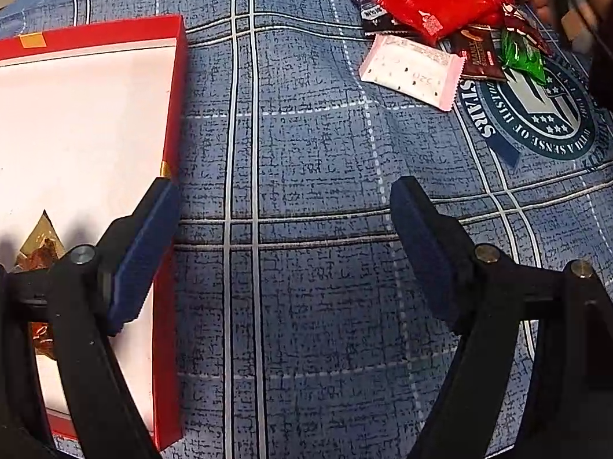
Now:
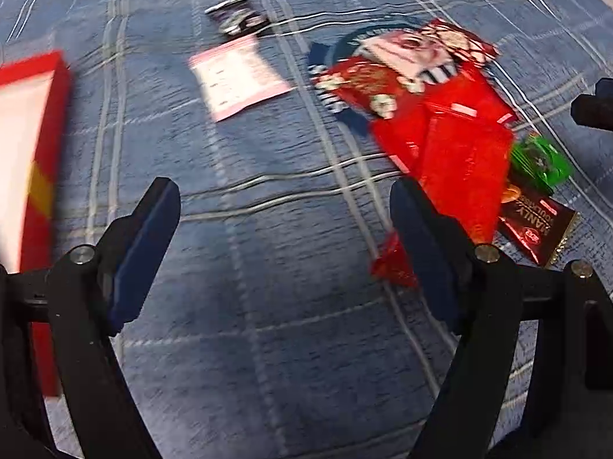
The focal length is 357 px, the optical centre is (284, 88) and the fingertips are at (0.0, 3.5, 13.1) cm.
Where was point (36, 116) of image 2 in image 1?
[154, 92]
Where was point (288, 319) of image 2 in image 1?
[440, 349]
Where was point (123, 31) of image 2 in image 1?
[253, 3]
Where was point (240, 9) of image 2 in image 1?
[382, 0]
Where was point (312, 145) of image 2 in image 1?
[469, 171]
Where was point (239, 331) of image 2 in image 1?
[399, 362]
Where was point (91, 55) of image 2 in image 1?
[212, 25]
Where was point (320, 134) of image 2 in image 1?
[475, 161]
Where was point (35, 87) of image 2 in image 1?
[142, 53]
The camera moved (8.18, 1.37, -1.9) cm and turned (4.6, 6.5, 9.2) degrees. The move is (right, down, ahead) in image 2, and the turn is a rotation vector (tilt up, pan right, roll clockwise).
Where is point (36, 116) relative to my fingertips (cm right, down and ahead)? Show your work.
Same point in image 1: (154, 92)
Lens distortion: too large to triangulate
Depth ≈ 23.6 cm
Right of the camera ≈ -20.0 cm
Down from the camera ≈ 2.3 cm
From the fingertips = (right, down, depth) - fingertips = (-20.0, 2.3, 23.6) - (0.0, 3.5, 13.1) = (-20.0, -1.2, 10.5) cm
Between the fingers? no
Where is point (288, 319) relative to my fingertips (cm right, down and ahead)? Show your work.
Same point in image 1: (440, 349)
Lens distortion: too large to triangulate
Depth ≈ 14.5 cm
Right of the camera ≈ 0.2 cm
Down from the camera ≈ 11.1 cm
From the fingertips = (right, down, depth) - fingertips = (0.2, 11.1, 14.5) - (0.0, 3.5, 13.1) = (0.2, 7.6, 1.4) cm
Between the fingers? no
